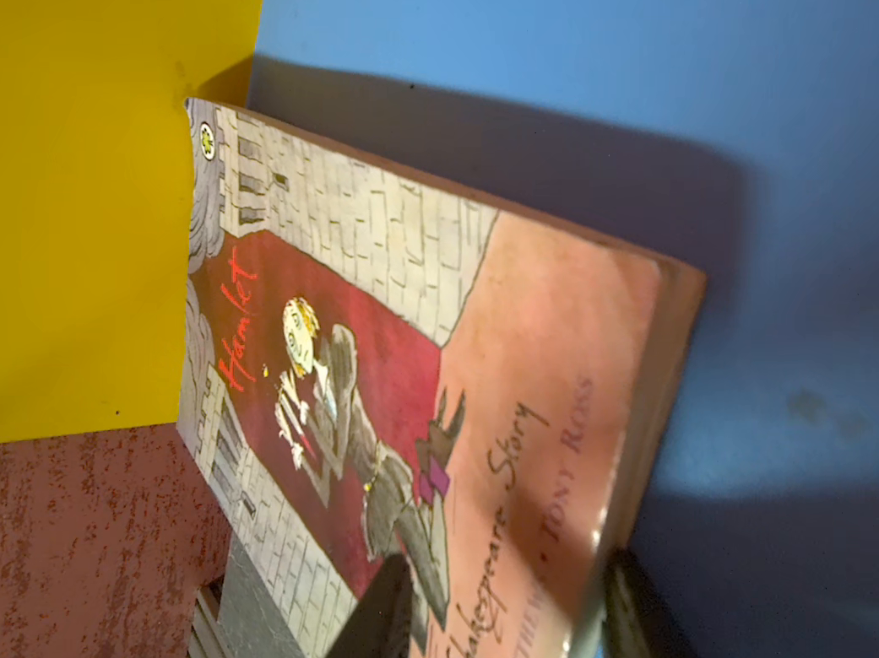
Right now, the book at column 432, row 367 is 4.2 cm from the gripper tips.
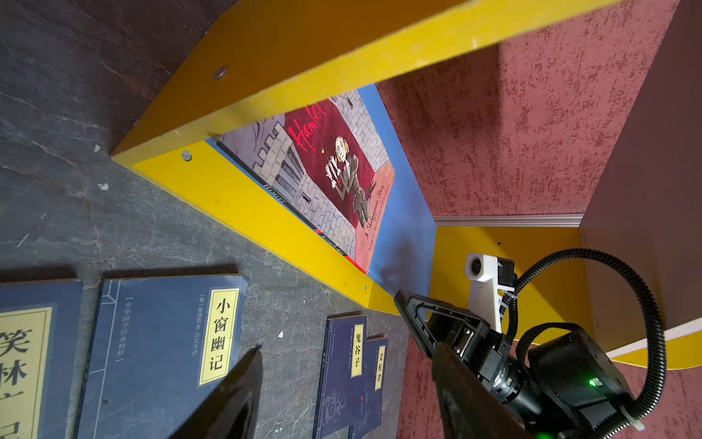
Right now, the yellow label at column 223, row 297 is 23.4 cm from the gripper tips.
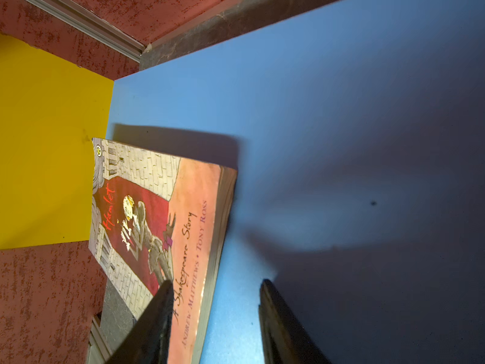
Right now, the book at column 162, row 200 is 7.0 cm from the gripper tips.
